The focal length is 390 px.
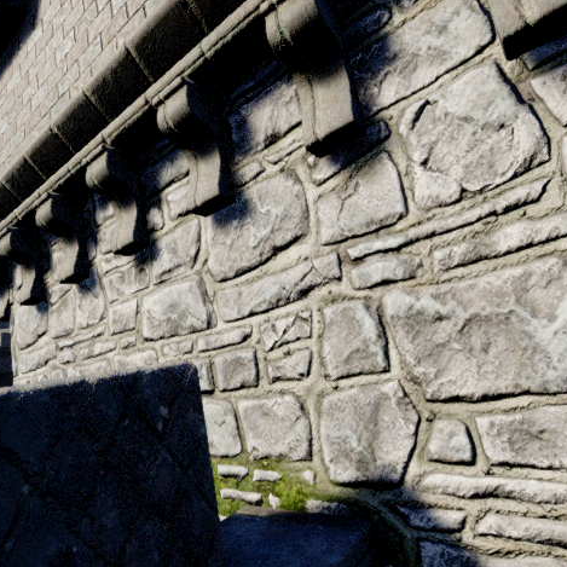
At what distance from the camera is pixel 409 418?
197 centimetres

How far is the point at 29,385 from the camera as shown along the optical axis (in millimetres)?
1263

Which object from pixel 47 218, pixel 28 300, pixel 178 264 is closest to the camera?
pixel 178 264

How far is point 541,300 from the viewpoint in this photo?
1681 millimetres

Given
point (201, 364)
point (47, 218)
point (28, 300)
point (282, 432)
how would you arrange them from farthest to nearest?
point (28, 300)
point (47, 218)
point (201, 364)
point (282, 432)

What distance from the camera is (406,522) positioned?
6.43 feet

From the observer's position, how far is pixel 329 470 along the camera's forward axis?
2215 mm

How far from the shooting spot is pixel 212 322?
280cm

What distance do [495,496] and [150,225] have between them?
9.69 ft

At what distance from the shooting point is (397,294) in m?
2.03

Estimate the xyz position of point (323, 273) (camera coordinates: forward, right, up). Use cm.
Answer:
(229, 23, 6)

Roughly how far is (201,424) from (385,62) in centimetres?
209

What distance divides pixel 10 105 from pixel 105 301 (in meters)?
2.57

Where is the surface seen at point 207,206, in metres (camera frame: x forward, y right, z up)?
(2.69, -0.53, 0.54)

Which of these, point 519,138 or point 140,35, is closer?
point 519,138

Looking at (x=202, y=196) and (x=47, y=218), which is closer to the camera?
(x=202, y=196)

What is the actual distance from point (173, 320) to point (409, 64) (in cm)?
233

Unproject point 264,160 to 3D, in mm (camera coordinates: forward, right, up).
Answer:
(2581, -132, 818)

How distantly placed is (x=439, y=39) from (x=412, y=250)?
1057mm

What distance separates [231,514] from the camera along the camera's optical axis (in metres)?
2.49

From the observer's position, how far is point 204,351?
283cm

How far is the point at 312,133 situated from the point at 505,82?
931 millimetres

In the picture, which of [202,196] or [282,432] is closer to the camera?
[282,432]
